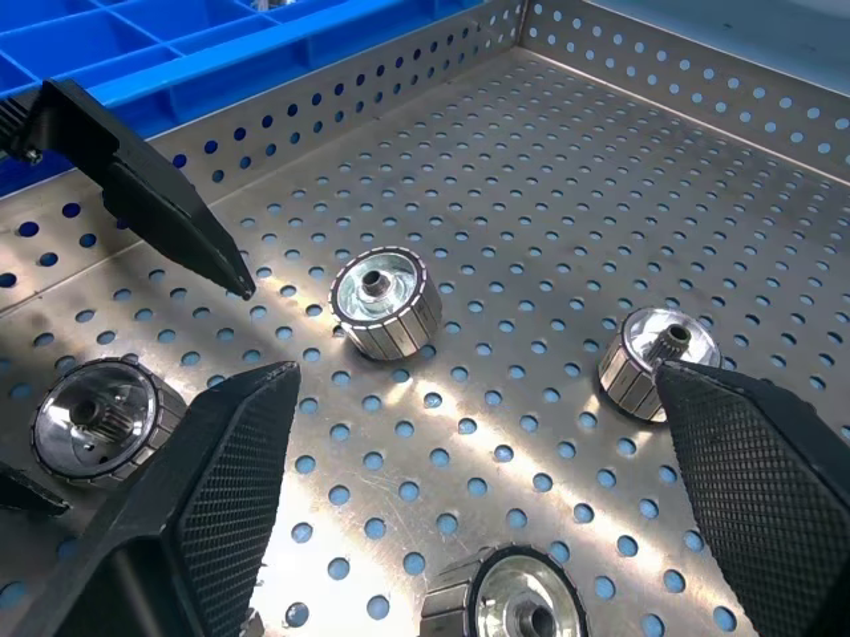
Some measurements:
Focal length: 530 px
the metal roller @ (x=385, y=297) width (real) (centimetres): 3.8
more distant of the blue tray @ (x=214, y=56) / the metal roller @ (x=385, y=297): blue tray
straight-line distance the blue tray @ (x=214, y=56) to the metal roller @ (x=385, y=297) (centimetres): 15.3
